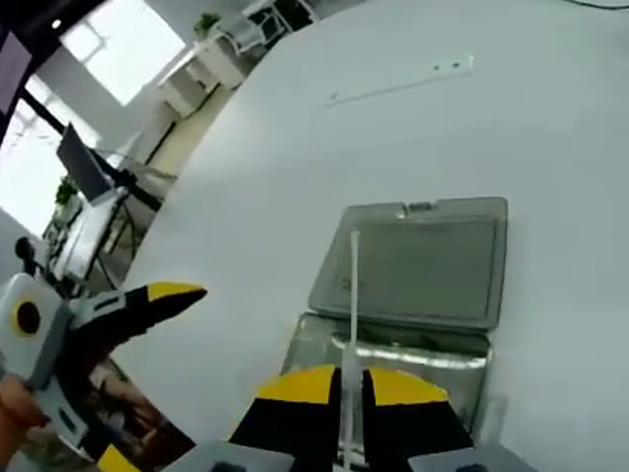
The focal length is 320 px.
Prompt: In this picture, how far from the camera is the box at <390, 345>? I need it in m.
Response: 0.258 metres.

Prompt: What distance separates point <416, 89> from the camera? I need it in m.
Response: 0.429 metres.

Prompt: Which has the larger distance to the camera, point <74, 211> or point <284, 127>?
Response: Point <74, 211>.

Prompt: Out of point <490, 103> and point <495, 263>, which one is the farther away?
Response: Point <490, 103>.

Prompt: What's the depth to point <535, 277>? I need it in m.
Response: 0.212 metres.

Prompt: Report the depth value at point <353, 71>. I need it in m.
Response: 0.572 metres.

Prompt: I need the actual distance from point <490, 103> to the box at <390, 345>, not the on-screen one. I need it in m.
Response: 0.307 metres.

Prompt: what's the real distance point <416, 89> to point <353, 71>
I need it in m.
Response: 0.193 metres.

